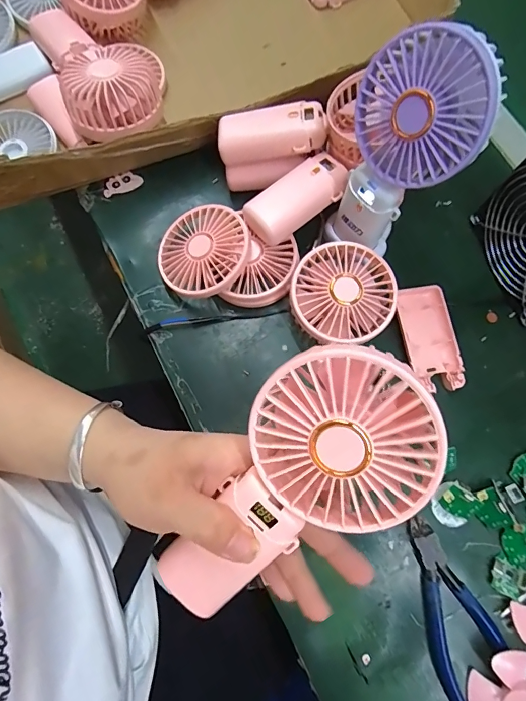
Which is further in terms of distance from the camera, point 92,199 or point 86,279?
point 86,279

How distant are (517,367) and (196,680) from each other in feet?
1.50

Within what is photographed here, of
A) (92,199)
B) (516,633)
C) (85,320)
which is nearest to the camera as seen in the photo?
(516,633)

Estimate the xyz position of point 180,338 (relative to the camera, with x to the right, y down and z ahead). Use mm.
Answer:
(-75, -11, 366)

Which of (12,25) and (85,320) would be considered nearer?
(12,25)

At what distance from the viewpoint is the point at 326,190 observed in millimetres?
345

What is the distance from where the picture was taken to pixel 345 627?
308 millimetres

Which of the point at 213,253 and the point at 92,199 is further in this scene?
the point at 92,199

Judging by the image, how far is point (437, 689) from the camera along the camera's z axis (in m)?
0.30

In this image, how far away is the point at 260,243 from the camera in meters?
0.37

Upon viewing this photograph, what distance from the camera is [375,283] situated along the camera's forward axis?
0.34m

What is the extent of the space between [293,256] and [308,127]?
109 millimetres

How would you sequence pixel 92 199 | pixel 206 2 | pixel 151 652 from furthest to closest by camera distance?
pixel 206 2 → pixel 92 199 → pixel 151 652

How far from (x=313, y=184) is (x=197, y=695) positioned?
1.725ft

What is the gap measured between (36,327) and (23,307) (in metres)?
0.08

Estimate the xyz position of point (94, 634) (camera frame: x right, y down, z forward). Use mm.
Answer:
(-105, 178, 251)

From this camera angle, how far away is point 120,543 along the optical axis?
1.171 ft

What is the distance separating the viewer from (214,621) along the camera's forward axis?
45.5cm

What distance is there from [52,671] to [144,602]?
0.15m

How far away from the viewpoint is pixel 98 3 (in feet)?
1.35

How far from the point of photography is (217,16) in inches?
19.67

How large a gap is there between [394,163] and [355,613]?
0.33m

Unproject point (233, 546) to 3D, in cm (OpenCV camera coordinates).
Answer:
(-1.5, 9.9, 20.3)
